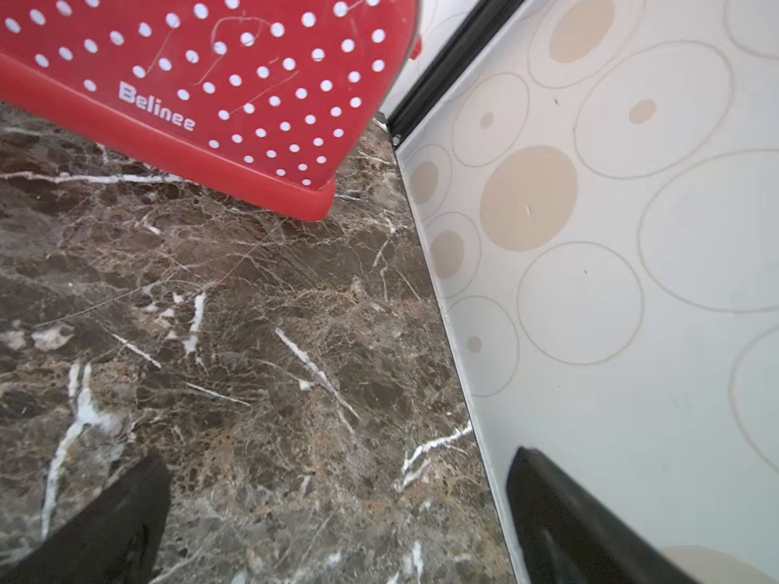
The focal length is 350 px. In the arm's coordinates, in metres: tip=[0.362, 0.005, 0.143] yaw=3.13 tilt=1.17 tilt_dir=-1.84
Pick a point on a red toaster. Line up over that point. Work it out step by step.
Red toaster: at (166, 55)
Going straight down, the gripper lands at: (212, 506)
Offset right in the image ≈ -0.092 m
Offset up in the image ≈ 0.185 m
Image right, in the arm's axes = (cos(yaw), sin(yaw)) = (cos(3.13), sin(3.13)) = (-1.000, 0.012)
Image up, in the arm's axes = (-sin(yaw), cos(yaw)) = (-0.012, -1.000)
Move = offset right × image right + offset up × image up = -0.092 × (-1.000, 0.012) + 0.185 × (-0.012, -1.000) = (0.090, -0.186) m
Target = tip + move = (0.362, 0.005) + (0.090, -0.186) = (0.452, -0.181) m
Distance to move = √(0.090² + (-0.186)²) = 0.207 m
Lined up to begin with (within 0.02 m)? 0.207 ≥ 0.02, so no
